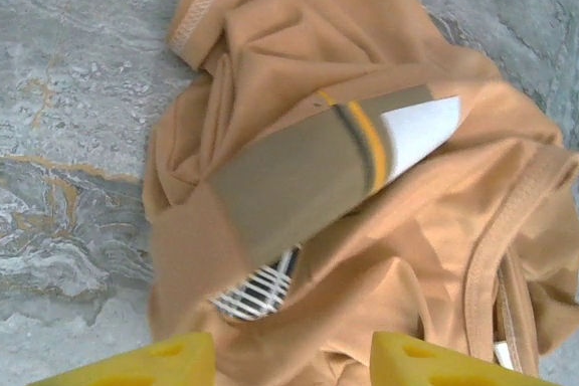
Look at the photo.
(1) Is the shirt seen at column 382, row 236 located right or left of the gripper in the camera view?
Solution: Right.
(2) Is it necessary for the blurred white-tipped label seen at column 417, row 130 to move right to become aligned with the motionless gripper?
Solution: No.
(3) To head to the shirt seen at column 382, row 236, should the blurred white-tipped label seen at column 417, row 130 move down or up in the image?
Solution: Down.
